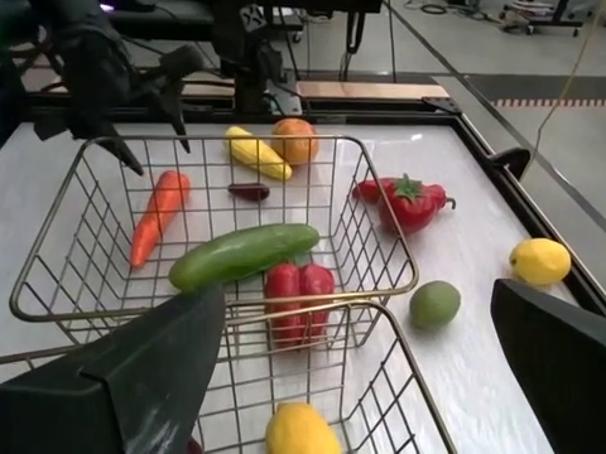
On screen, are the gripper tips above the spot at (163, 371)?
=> yes
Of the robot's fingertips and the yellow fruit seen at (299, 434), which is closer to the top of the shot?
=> the robot's fingertips
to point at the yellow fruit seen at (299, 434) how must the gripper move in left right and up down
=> 1.0 inches left and 6.9 inches down
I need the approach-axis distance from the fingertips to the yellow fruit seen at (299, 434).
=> 4.6 inches
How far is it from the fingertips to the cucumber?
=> 12.6 inches
